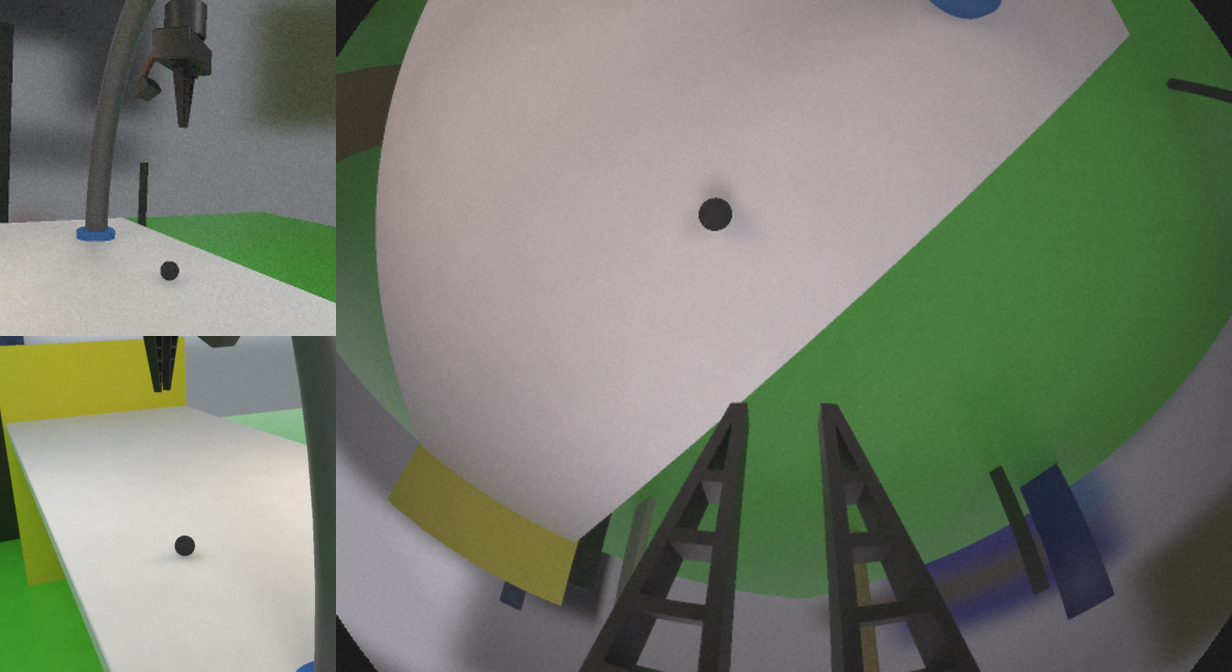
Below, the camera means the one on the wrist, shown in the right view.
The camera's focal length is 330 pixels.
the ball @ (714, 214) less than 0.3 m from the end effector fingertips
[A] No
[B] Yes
B
